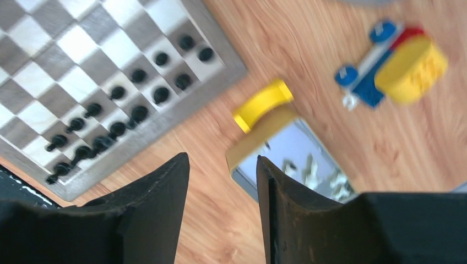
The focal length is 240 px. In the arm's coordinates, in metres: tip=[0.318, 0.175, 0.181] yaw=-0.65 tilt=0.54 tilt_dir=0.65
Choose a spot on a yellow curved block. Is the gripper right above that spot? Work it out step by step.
Yellow curved block: at (275, 95)
Spot straight below the gripper: (208, 104)
Gap right in the image ≈ 0.083 m
Gap up in the image ≈ 0.005 m
Image right, in the arm's axes = (cos(yaw), sin(yaw)) = (cos(-0.65), sin(-0.65)) = (0.796, -0.605)
Image up, in the arm's axes = (-sin(yaw), cos(yaw)) = (0.605, 0.796)
Move = gap right · image right + gap up · image up = 0.083 · (0.796, -0.605) + 0.005 · (0.605, 0.796) = (0.069, -0.046) m
Goal = tip + move = (0.318, 0.175) + (0.069, -0.046) = (0.387, 0.129) m
Length of the move = √(0.069² + (-0.046)²) = 0.083 m
Lined up (within 0.02 m)? 0.083 ≥ 0.02, so no
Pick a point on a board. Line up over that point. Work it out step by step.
Board: at (85, 47)
Spot straight below the gripper: (208, 104)
Gap right in the image ≈ -0.124 m
Gap up in the image ≈ 0.066 m
Image right, in the arm's axes = (cos(yaw), sin(yaw)) = (cos(-0.65), sin(-0.65)) = (0.796, -0.605)
Image up, in the arm's axes = (-sin(yaw), cos(yaw)) = (0.605, 0.796)
Move = gap right · image right + gap up · image up = -0.124 · (0.796, -0.605) + 0.066 · (0.605, 0.796) = (-0.059, 0.128) m
Goal = tip + move = (0.318, 0.175) + (-0.059, 0.128) = (0.259, 0.303) m
Length of the move = √((-0.059)² + 0.128²) = 0.141 m
Already lined up (within 0.02 m)? 0.141 ≥ 0.02, so no
